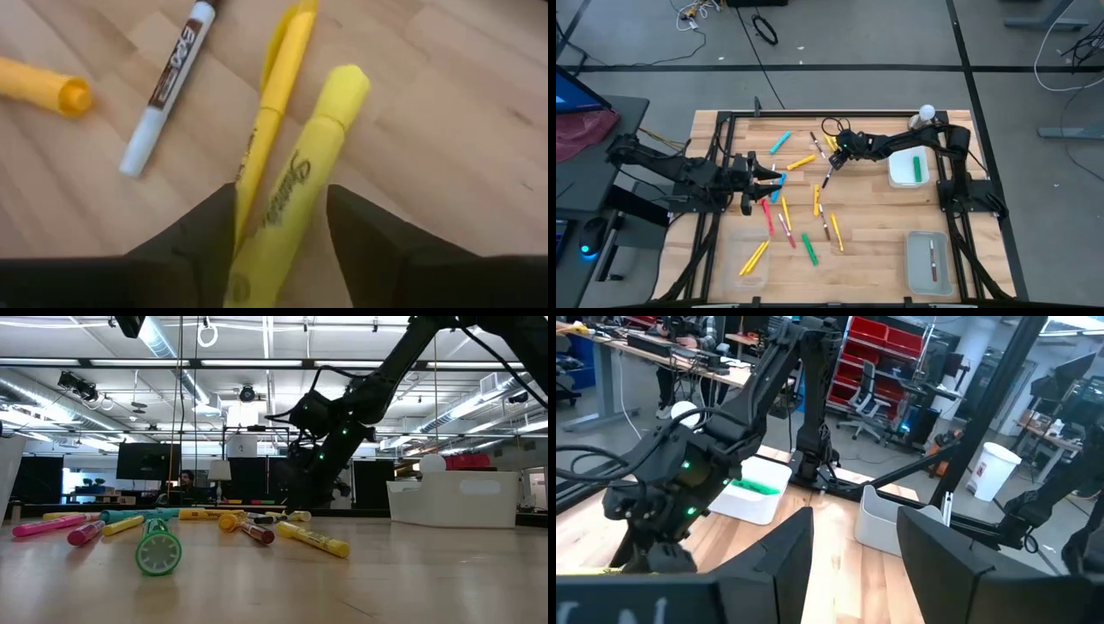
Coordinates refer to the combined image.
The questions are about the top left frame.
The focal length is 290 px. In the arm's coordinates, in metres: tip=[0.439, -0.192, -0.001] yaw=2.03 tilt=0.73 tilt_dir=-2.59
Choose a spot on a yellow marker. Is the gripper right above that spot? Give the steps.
Yellow marker: at (309, 165)
Going straight down, the gripper lands at: (284, 197)
Gap right in the image ≈ 0.008 m
Gap up in the image ≈ 0.010 m
Image right, in the arm's axes = (cos(yaw), sin(yaw)) = (cos(2.03), sin(2.03)) = (-0.443, 0.896)
Image up, in the arm's axes = (-sin(yaw), cos(yaw)) = (-0.896, -0.443)
Move = gap right × image right + gap up × image up = 0.008 × (-0.443, 0.896) + 0.010 × (-0.896, -0.443) = (-0.013, 0.003) m
New position = tip + move = (0.439, -0.192) + (-0.013, 0.003) = (0.426, -0.189) m
Length of the move = √((-0.013)² + 0.003²) = 0.013 m
Lined up (within 0.02 m)? 0.013 < 0.02, so yes
